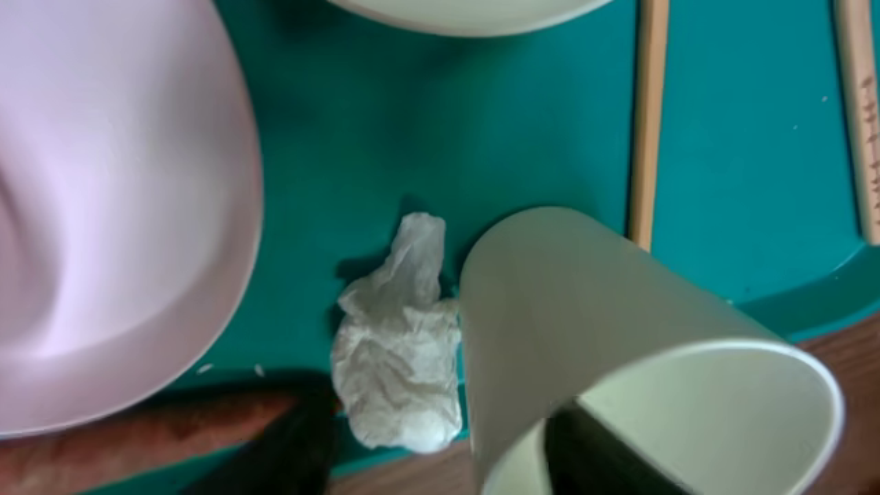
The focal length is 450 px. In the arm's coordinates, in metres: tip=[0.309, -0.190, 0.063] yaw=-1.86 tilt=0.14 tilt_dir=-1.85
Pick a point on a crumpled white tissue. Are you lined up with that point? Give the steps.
Crumpled white tissue: pixel (400, 349)
Where the gripper would land: (415, 278)
Gap right in the picture ≈ -0.006 m
Gap up in the picture ≈ -0.024 m
Picture right, in the arm's axes = (cos(yaw), sin(yaw)) = (cos(-1.86), sin(-1.86)) = (-0.285, -0.958)
Picture up, in the arm's axes = (-sin(yaw), cos(yaw)) = (0.958, -0.285)
Move = gap right × picture right + gap up × picture up = -0.006 × (-0.285, -0.958) + (-0.024) × (0.958, -0.285) = (-0.021, 0.013) m
Target = tip + move = (0.309, -0.190) + (-0.021, 0.013) = (0.288, -0.177) m
Length of the move = √((-0.021)² + 0.013²) = 0.025 m
Lined up (within 0.02 m)? 0.025 ≥ 0.02, so no
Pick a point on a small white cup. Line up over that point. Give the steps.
Small white cup: pixel (646, 359)
Where the gripper would land: (415, 278)
Gap right in the picture ≈ 0.033 m
Gap up in the picture ≈ 0.023 m (measured parallel to the ground, though from here the point appears below the landing spot)
Picture right, in the arm's axes = (cos(yaw), sin(yaw)) = (cos(-1.86), sin(-1.86)) = (-0.285, -0.958)
Picture up, in the arm's axes = (-sin(yaw), cos(yaw)) = (0.958, -0.285)
Move = gap right × picture right + gap up × picture up = 0.033 × (-0.285, -0.958) + 0.023 × (0.958, -0.285) = (0.013, -0.038) m
Target = tip + move = (0.309, -0.190) + (0.013, -0.038) = (0.322, -0.228) m
Length of the move = √(0.013² + (-0.038)²) = 0.040 m
Lined up before moving (within 0.02 m)? 0.040 ≥ 0.02, so no
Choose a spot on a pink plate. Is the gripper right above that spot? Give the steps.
Pink plate: pixel (112, 206)
Where the gripper would land: (415, 278)
Gap right in the picture ≈ -0.089 m
Gap up in the picture ≈ 0.026 m
Picture right, in the arm's axes = (cos(yaw), sin(yaw)) = (cos(-1.86), sin(-1.86)) = (-0.285, -0.958)
Picture up, in the arm's axes = (-sin(yaw), cos(yaw)) = (0.958, -0.285)
Move = gap right × picture right + gap up × picture up = -0.089 × (-0.285, -0.958) + 0.026 × (0.958, -0.285) = (0.050, 0.078) m
Target = tip + move = (0.309, -0.190) + (0.050, 0.078) = (0.359, -0.112) m
Length of the move = √(0.050² + 0.078²) = 0.093 m
Lined up (within 0.02 m)? 0.093 ≥ 0.02, so no
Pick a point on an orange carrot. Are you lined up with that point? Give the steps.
Orange carrot: pixel (125, 440)
Where the gripper would land: (415, 278)
Gap right in the picture ≈ -0.101 m
Gap up in the picture ≈ -0.055 m
Picture right, in the arm's axes = (cos(yaw), sin(yaw)) = (cos(-1.86), sin(-1.86)) = (-0.285, -0.958)
Picture up, in the arm's axes = (-sin(yaw), cos(yaw)) = (0.958, -0.285)
Move = gap right × picture right + gap up × picture up = -0.101 × (-0.285, -0.958) + (-0.055) × (0.958, -0.285) = (-0.024, 0.112) m
Target = tip + move = (0.309, -0.190) + (-0.024, 0.112) = (0.285, -0.078) m
Length of the move = √((-0.024)² + 0.112²) = 0.115 m
Lined up (within 0.02 m)? 0.115 ≥ 0.02, so no
